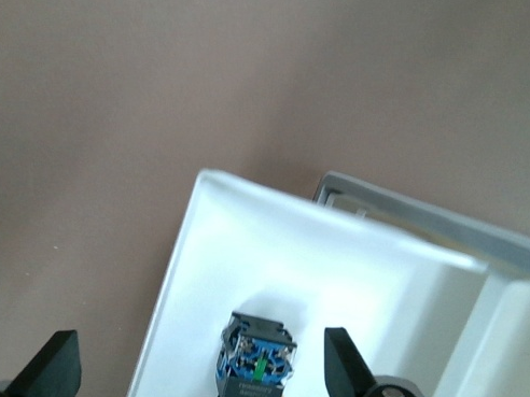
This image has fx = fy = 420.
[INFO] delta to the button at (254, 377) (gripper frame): 25 mm right, 49 mm down and 51 mm forward
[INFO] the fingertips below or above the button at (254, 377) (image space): above
